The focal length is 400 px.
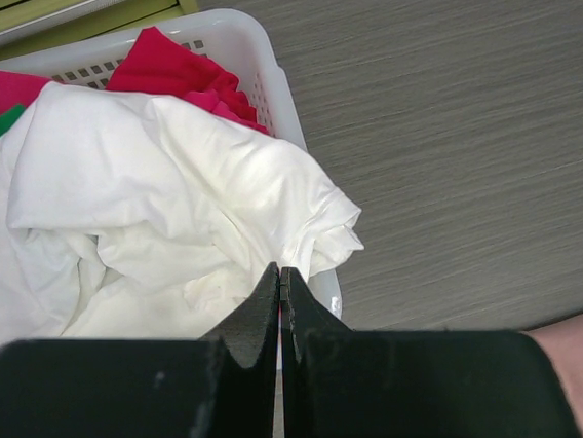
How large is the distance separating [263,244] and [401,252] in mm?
167

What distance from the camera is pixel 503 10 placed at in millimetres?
420

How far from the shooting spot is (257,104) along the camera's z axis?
0.325 meters

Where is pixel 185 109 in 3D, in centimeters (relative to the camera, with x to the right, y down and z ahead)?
(-7.0, -7.2, 26.7)

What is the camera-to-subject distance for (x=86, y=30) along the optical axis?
1.283 feet

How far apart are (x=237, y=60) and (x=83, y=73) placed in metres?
0.122

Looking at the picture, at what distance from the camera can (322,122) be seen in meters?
0.397

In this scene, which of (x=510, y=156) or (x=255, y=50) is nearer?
(x=255, y=50)

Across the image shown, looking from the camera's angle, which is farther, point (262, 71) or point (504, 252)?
point (504, 252)

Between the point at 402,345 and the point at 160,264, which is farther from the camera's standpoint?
the point at 160,264

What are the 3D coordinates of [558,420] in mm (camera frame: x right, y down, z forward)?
(21, 15, 30)

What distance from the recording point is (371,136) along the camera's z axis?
0.393 metres

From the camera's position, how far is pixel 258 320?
9.3 cm

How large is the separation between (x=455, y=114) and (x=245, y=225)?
25.8 cm

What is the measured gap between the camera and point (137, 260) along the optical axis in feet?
0.796

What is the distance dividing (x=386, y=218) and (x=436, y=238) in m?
0.049

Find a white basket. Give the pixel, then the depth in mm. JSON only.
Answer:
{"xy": [260, 52], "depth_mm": 299}

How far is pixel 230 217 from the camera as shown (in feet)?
0.858
